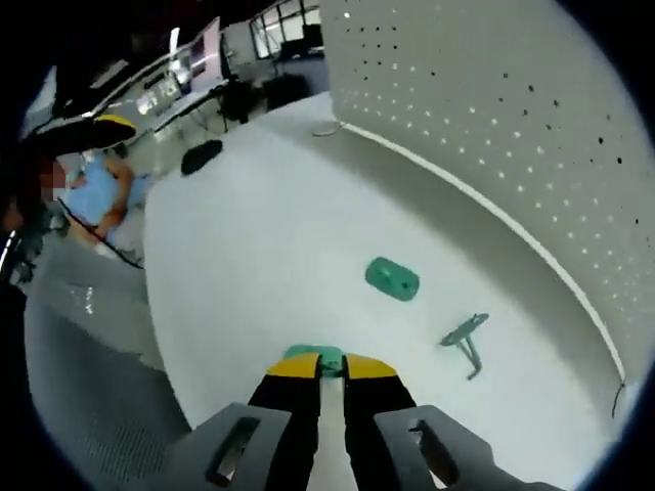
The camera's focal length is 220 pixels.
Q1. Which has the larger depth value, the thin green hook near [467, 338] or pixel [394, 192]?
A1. pixel [394, 192]

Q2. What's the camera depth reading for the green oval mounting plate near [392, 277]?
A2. 0.166 m

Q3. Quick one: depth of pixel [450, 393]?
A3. 0.117 m

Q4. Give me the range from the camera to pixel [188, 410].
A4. 0.124 m

